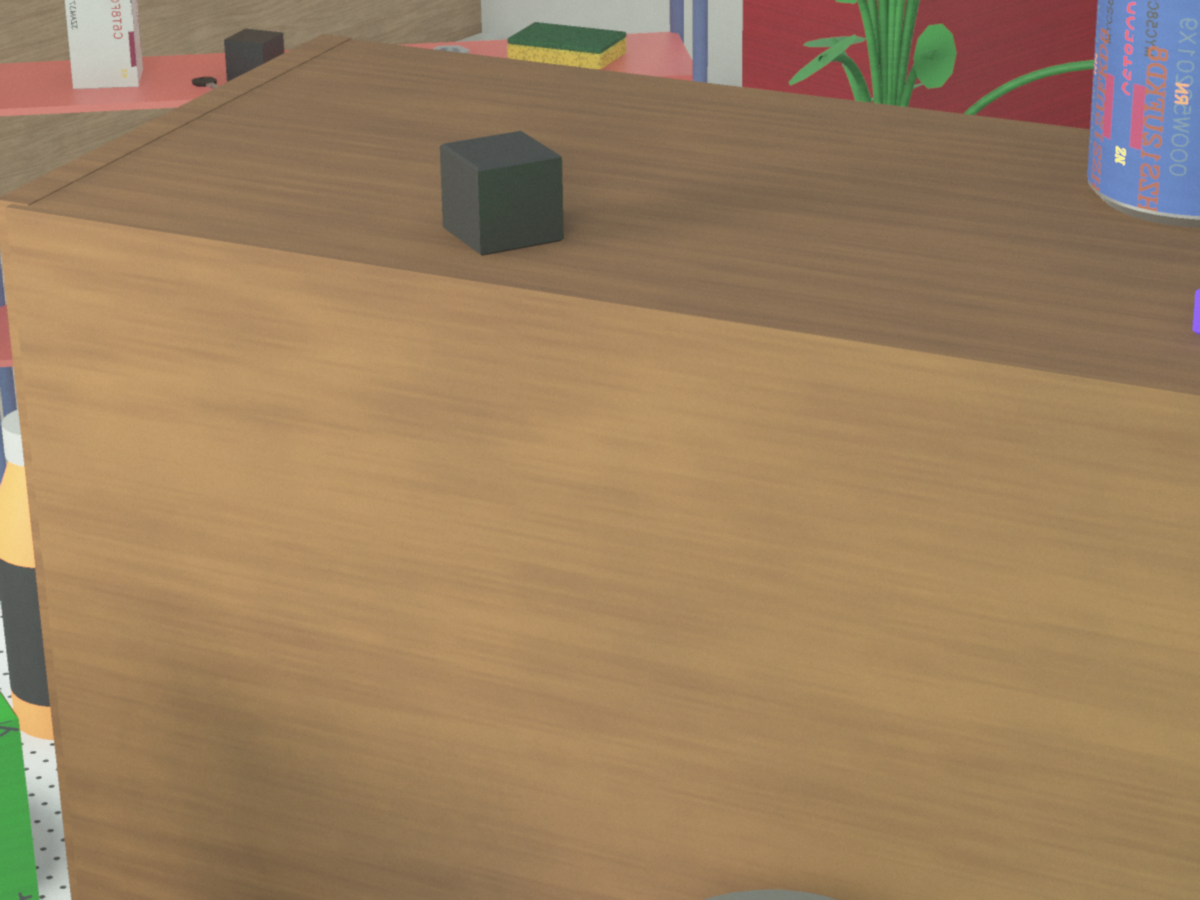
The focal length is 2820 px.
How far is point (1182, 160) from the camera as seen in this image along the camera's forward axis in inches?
31.88

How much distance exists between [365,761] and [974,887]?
197 millimetres

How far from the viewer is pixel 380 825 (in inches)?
34.74

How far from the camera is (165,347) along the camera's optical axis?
0.846m

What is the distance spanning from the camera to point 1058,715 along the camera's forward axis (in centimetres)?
76.1

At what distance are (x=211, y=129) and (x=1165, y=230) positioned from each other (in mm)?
311

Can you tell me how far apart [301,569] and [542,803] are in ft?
0.334

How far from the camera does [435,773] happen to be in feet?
2.836

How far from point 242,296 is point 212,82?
7.150ft

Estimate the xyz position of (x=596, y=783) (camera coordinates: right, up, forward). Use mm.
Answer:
(-1, -99, 839)

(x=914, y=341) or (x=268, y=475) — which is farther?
(x=268, y=475)

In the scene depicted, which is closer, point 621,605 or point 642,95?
point 621,605

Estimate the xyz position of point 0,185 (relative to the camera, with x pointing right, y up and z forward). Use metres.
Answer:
(-0.923, 0.407, 4.339)

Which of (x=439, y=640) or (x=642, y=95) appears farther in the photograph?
(x=642, y=95)

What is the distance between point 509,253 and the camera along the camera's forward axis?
0.809 metres

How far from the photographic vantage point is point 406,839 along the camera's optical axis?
2.887ft

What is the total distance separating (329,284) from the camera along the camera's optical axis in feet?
2.661

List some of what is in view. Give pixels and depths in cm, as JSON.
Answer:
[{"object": "block", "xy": [502, 192], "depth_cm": 80.2}]
